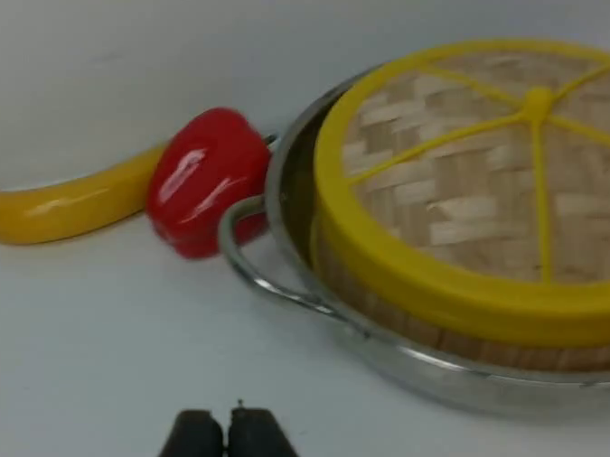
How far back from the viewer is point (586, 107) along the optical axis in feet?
1.523

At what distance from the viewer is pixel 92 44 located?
1.714 feet

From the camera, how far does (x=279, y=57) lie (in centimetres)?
57.1

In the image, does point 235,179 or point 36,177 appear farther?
point 36,177

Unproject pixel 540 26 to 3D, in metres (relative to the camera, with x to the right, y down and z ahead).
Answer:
(0.168, -0.145, 0.624)

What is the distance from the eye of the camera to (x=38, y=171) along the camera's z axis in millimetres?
573

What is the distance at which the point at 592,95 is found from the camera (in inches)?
18.68

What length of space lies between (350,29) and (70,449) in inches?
13.24

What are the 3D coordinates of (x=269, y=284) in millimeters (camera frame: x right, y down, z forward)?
(-17, 27, 402)

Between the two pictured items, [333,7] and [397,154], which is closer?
[397,154]

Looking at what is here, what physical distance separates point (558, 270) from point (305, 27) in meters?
0.259

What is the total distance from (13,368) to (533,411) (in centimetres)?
27.6

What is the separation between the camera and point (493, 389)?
0.379m

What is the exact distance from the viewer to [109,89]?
547 mm

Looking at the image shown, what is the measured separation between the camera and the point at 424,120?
457 millimetres

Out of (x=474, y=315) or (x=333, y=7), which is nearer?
(x=474, y=315)

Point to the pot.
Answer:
(438, 377)

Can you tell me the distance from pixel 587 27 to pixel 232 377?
1.268ft
